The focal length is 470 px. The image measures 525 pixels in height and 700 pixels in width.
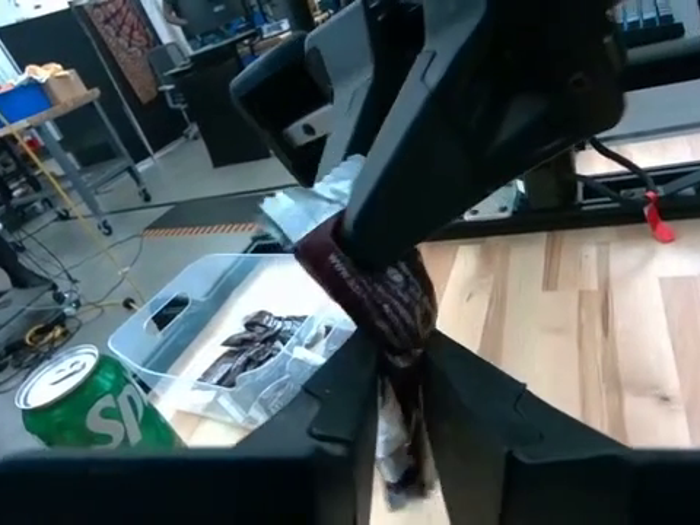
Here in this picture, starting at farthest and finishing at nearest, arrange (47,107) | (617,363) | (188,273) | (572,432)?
(47,107)
(188,273)
(617,363)
(572,432)

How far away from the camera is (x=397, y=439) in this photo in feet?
0.348

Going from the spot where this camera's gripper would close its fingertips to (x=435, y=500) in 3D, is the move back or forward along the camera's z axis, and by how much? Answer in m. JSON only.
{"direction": "forward", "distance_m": 0.171}

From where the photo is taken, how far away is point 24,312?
8.659 feet

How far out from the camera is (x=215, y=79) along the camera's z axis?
12.752 ft

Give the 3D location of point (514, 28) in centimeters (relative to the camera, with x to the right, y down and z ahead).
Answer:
(3.8, -5.4, 10.8)

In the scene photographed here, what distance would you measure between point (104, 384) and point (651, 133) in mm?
611

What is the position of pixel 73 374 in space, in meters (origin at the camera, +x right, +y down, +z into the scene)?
(-0.176, 0.071, 0.301)

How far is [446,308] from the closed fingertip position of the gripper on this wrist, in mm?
324

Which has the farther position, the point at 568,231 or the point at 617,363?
the point at 568,231

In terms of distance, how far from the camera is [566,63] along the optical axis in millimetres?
109

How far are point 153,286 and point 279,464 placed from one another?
2.863 metres

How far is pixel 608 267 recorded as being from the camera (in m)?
0.396

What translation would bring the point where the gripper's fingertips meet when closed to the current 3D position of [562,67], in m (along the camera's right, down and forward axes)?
(0.038, -0.066, 0.001)

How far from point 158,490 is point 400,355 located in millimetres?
68

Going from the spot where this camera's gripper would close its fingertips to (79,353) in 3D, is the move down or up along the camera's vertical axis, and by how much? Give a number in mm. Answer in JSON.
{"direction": "down", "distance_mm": 42}

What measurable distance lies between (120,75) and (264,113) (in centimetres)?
517.3

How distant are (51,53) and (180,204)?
180.3 centimetres

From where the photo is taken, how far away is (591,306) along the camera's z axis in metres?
0.367

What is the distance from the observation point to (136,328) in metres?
0.437

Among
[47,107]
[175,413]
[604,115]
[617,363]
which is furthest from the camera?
[47,107]

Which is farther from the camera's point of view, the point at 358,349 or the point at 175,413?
the point at 175,413

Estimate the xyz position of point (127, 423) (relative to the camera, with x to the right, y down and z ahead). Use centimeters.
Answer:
(-14.6, 10.6, 31.0)

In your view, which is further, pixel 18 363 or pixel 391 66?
pixel 18 363

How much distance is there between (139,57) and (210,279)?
5.025 metres

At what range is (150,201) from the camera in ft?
13.512

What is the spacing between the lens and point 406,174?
0.095 m
